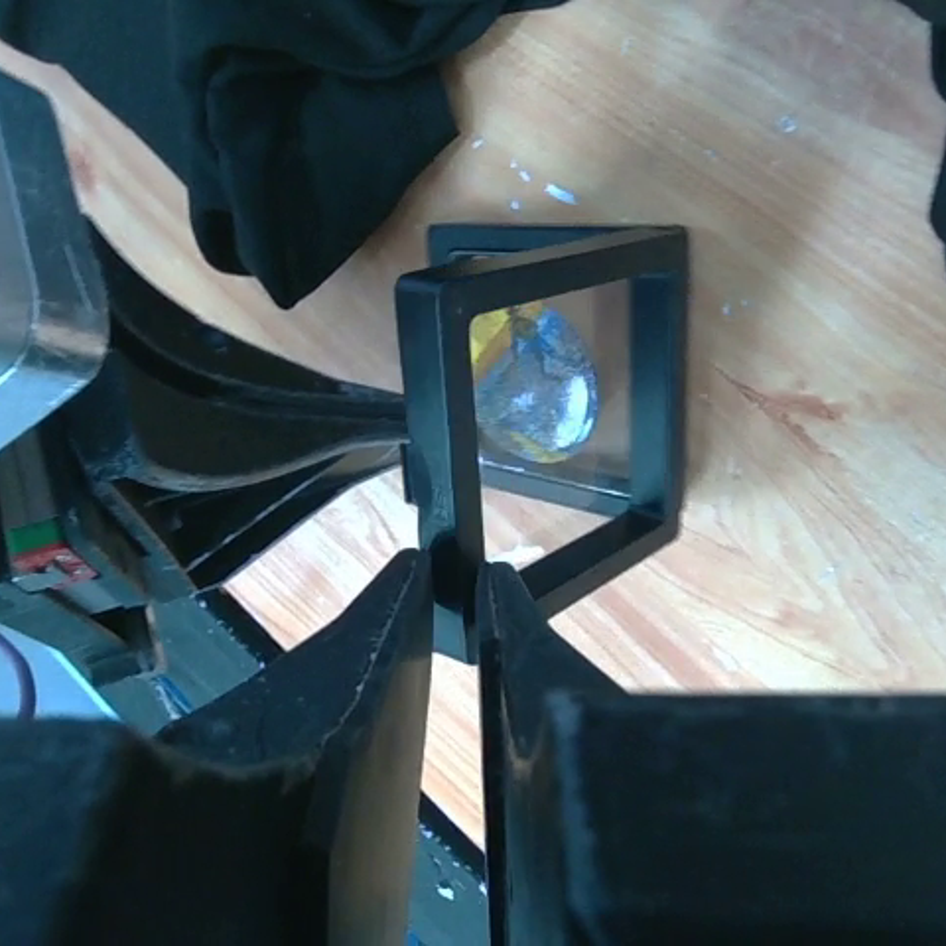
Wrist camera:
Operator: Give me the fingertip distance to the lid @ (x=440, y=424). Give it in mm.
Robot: 26 millimeters
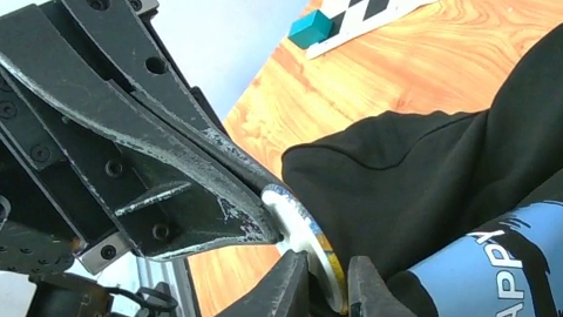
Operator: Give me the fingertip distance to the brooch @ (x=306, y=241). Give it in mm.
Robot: 10 millimeters
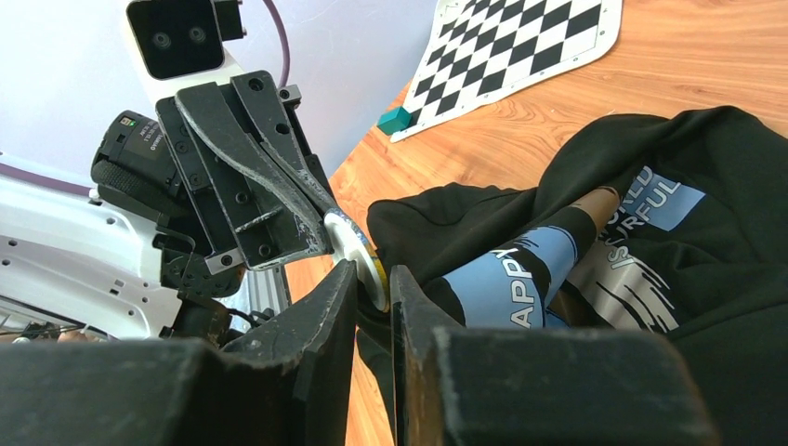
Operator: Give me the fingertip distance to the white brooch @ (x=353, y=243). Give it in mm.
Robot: 13 millimeters
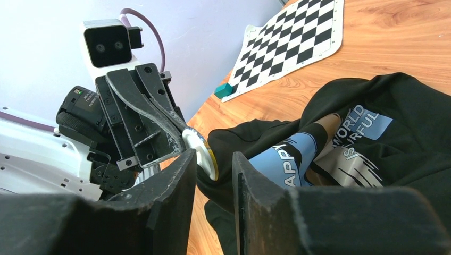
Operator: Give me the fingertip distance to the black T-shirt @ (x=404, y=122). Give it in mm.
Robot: 224 millimeters
